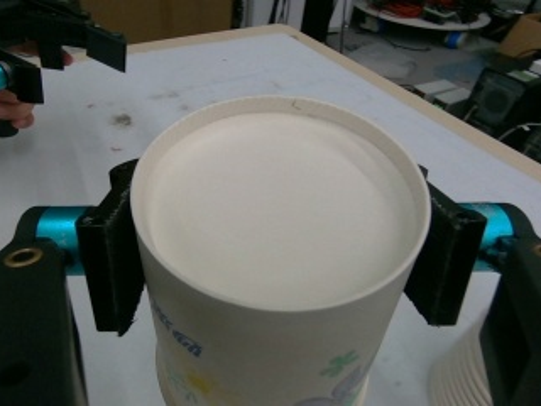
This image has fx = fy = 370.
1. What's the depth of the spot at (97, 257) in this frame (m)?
The spot at (97, 257) sits about 0.075 m away.
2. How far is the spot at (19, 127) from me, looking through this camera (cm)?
The camera is 29.7 cm from the spot at (19, 127).
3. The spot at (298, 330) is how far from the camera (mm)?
Close to 67 mm.
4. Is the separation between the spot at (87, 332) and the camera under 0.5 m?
Yes.
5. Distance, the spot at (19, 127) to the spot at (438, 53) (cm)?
Around 278.5 cm.
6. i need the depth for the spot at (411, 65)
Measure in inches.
93.1 in.
